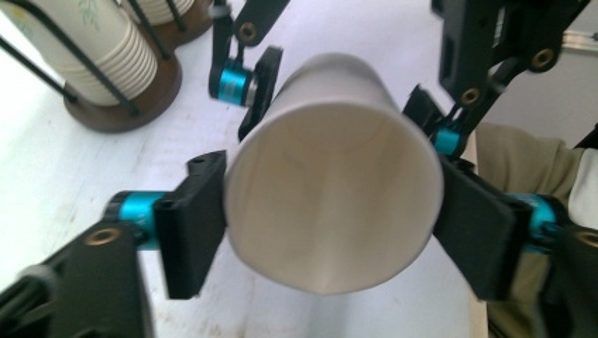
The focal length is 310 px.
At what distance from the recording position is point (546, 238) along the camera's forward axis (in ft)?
0.23

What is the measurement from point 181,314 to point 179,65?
22.0 centimetres

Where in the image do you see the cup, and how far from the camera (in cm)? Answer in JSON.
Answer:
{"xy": [332, 190], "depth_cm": 12.0}

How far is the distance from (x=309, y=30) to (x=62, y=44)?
205 millimetres

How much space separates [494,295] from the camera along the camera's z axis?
0.07 metres

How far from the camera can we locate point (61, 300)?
5.1 centimetres

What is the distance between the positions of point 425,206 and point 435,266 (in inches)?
5.56

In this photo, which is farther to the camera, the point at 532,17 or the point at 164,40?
the point at 164,40

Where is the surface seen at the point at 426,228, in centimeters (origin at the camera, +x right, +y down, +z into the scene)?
(3.6, 1.7, 8.7)

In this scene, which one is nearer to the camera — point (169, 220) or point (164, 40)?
point (169, 220)

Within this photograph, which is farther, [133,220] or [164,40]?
[164,40]

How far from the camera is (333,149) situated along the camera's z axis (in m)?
0.13

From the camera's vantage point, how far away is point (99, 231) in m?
0.07

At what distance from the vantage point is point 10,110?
291 millimetres

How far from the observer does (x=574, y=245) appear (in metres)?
0.06

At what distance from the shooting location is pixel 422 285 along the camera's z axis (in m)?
0.20

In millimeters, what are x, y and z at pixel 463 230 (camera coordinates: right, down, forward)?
(43, 16, 80)

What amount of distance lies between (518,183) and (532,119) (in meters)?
0.79
